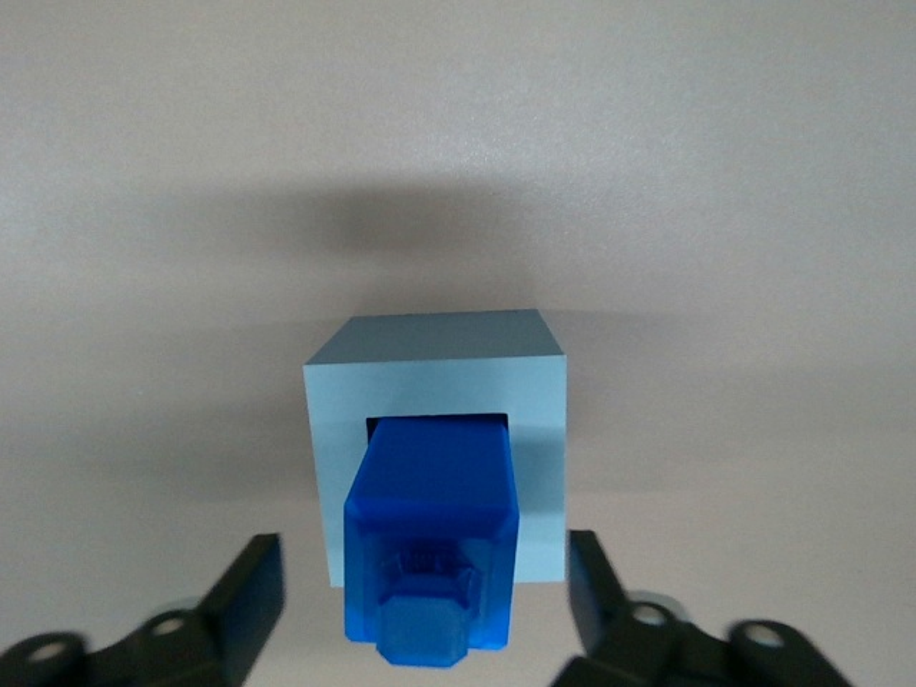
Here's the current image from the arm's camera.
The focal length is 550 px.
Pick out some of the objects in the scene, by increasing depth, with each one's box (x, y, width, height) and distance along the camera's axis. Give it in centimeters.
- blue plastic block: [345, 415, 175, 252]; 14.4 cm
- light blue box: [303, 311, 264, 276]; 19.1 cm

